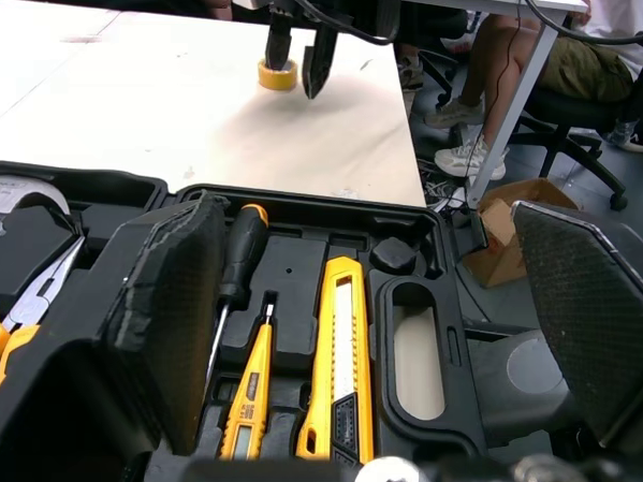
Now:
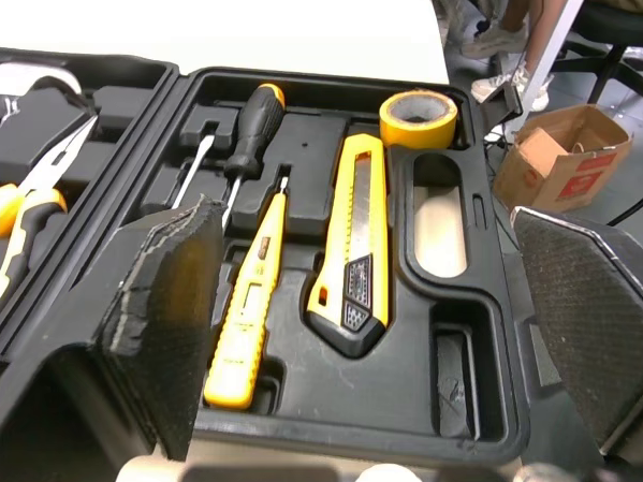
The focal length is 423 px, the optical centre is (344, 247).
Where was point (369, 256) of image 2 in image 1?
[354, 394]
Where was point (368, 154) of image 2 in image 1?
[349, 278]
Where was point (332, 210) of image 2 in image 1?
[317, 344]
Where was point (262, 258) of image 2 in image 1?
[251, 397]
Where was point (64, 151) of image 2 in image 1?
[52, 279]
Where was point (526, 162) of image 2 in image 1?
[488, 231]
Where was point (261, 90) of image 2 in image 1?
[246, 211]
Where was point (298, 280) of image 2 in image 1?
[287, 423]
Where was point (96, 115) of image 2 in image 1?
[83, 237]
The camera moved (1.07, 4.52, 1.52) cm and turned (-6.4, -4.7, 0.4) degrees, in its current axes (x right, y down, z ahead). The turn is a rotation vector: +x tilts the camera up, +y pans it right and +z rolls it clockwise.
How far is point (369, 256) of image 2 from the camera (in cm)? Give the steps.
Same point in image 1: (354, 394)
Lens distortion: small
With the camera's turn undone = (354, 394) rotated by (6.4, 4.7, -0.4) degrees = (389, 343)
Shift in y = 343 - 256 = 87 px
Pixels from centre = 343 - 247 = 96 px
Depth = (focal length * move down - pixels from centre * move ahead) / shift = (423 * 4.52 - 96 * 1.52) / 87 = (1911.96 - 145.92) / 87 = 1766.04 / 87 = 20.3 cm
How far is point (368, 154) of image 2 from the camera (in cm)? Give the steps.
Same point in image 1: (349, 278)
Lens distortion: small
With the camera's turn undone = (349, 278) rotated by (6.4, 4.7, -0.4) degrees = (384, 231)
Shift in y = 231 - 154 = 77 px
Pixels from centre = 231 - 247 = -16 px
Depth = (focal length * move down - pixels from centre * move ahead) / shift = (423 * 4.52 - (-16) * 1.52) / 77 = (1911.96 - (-24.32)) / 77 = 1936.28 / 77 = 25.1 cm
